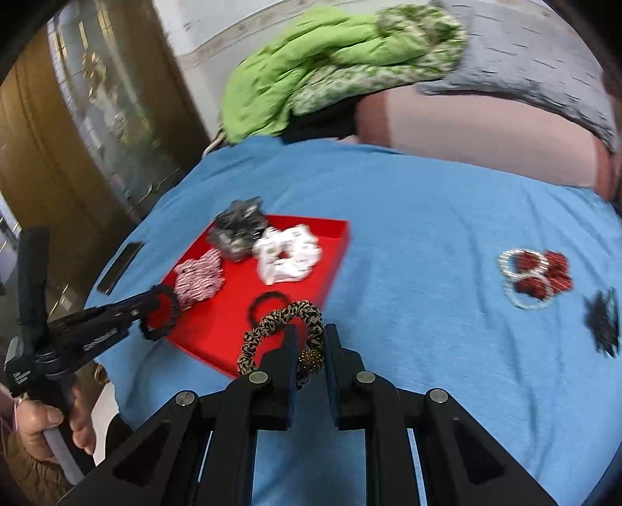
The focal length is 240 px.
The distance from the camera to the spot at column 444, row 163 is 44 centimeters.
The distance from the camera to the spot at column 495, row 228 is 28 centimeters.
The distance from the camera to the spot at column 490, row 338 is 19 centimeters.
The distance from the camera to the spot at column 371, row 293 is 27 centimeters.
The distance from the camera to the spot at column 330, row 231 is 33 centimeters.
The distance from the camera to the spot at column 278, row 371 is 8 centimeters.
